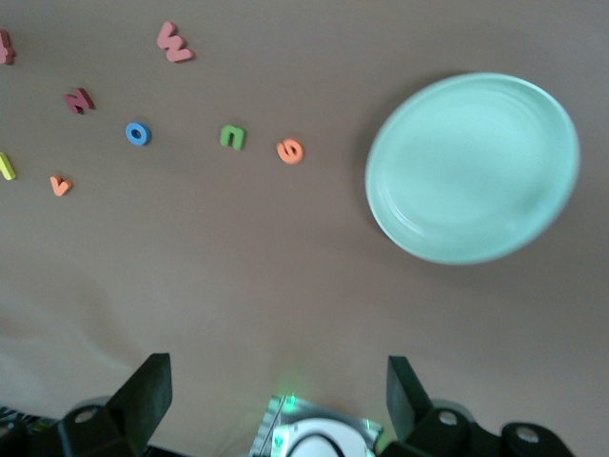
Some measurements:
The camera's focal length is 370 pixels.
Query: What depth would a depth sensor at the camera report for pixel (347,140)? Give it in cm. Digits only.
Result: 39.0
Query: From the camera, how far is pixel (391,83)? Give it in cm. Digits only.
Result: 35.8
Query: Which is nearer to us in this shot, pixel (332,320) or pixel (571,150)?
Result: pixel (571,150)
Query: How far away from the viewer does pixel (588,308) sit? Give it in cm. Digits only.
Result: 44.8
